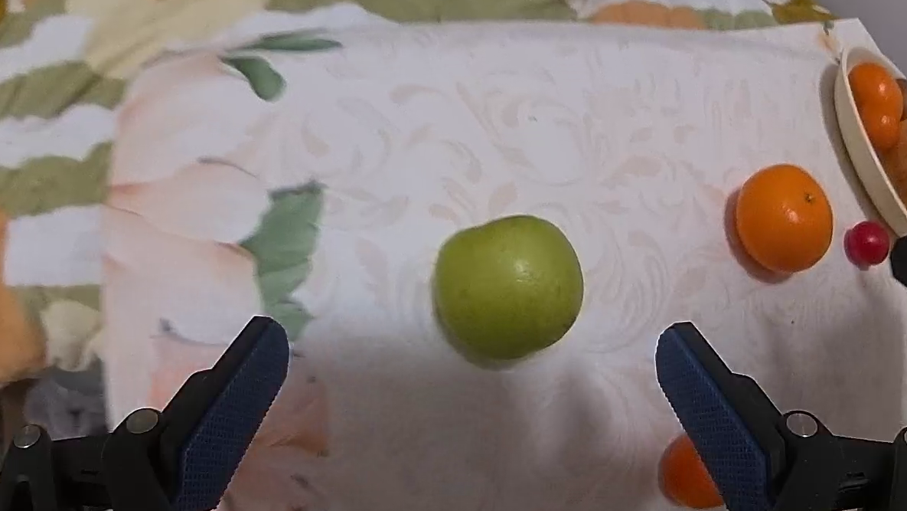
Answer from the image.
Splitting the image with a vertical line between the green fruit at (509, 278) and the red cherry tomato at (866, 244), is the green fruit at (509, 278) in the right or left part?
left

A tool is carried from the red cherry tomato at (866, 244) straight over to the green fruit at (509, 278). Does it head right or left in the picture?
left

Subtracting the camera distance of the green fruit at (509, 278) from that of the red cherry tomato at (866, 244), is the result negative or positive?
positive

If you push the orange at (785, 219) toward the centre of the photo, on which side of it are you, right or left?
right

